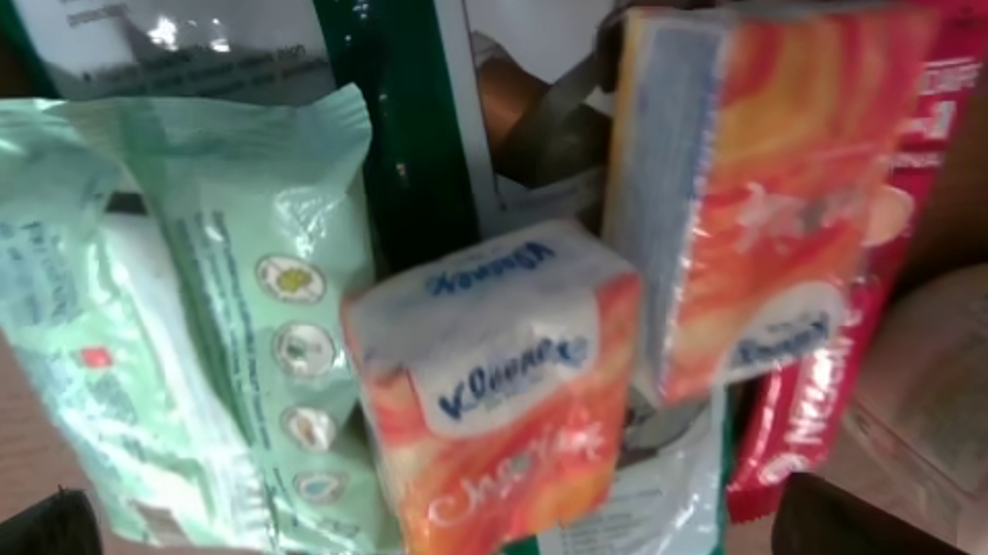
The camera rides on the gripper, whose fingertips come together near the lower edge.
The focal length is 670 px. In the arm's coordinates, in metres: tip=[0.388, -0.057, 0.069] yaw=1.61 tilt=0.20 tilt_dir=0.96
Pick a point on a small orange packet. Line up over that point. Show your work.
Small orange packet: pixel (491, 335)
Where the gripper would land: (400, 427)
Gap right in the picture ≈ 0.017 m
Gap up in the picture ≈ 0.015 m
Picture right, in the arm's axes = (cos(yaw), sin(yaw)) = (cos(1.61), sin(1.61)) = (-0.039, 0.999)
Picture up, in the arm's axes = (-sin(yaw), cos(yaw)) = (-0.999, -0.039)
Move = gap right × picture right + gap up × picture up = 0.017 × (-0.039, 0.999) + 0.015 × (-0.999, -0.039) = (-0.016, 0.016) m
New position = tip + move = (0.388, -0.057) + (-0.016, 0.016) = (0.372, -0.041) m
Distance to move = √((-0.016)² + 0.016²) = 0.023 m
Lined up before the move (within 0.02 m)? 0.023 ≥ 0.02, so no
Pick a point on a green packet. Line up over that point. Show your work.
Green packet: pixel (151, 217)
Where the gripper would land: (400, 427)
Gap right in the picture ≈ -0.039 m
Gap up in the picture ≈ 0.033 m
Picture right, in the arm's axes = (cos(yaw), sin(yaw)) = (cos(1.61), sin(1.61)) = (-0.039, 0.999)
Picture up, in the arm's axes = (-sin(yaw), cos(yaw)) = (-0.999, -0.039)
Move = gap right × picture right + gap up × picture up = -0.039 × (-0.039, 0.999) + 0.033 × (-0.999, -0.039) = (-0.031, -0.040) m
New position = tip + move = (0.388, -0.057) + (-0.031, -0.040) = (0.357, -0.097) m
Distance to move = √((-0.031)² + (-0.040)²) = 0.051 m
Lined up before the move (within 0.02 m)? 0.051 ≥ 0.02, so no
